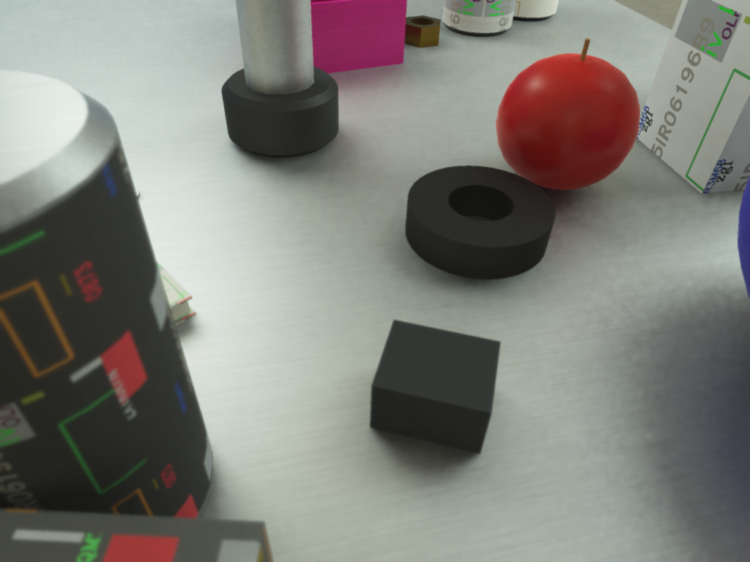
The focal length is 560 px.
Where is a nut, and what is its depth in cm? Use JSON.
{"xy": [422, 31], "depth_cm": 48.4}
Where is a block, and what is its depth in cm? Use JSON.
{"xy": [435, 386], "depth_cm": 18.2}
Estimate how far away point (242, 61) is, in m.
0.46
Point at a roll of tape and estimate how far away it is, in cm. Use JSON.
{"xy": [478, 239], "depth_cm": 25.0}
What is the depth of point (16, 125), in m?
0.10
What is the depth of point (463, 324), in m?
0.24
